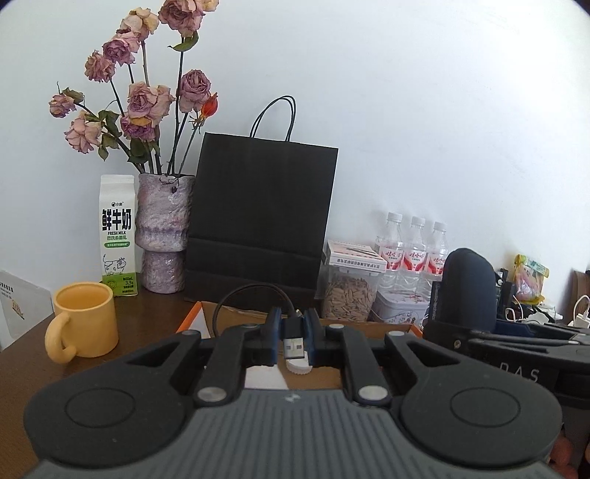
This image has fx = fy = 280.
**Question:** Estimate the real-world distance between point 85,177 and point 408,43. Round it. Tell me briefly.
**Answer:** I'd say 91 centimeters.

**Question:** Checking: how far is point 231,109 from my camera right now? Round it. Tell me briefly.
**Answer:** I'd estimate 55 centimeters.

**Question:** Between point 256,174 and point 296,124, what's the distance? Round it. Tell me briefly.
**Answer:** About 18 centimeters apart.

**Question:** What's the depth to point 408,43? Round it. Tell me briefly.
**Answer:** Close to 52 centimeters.

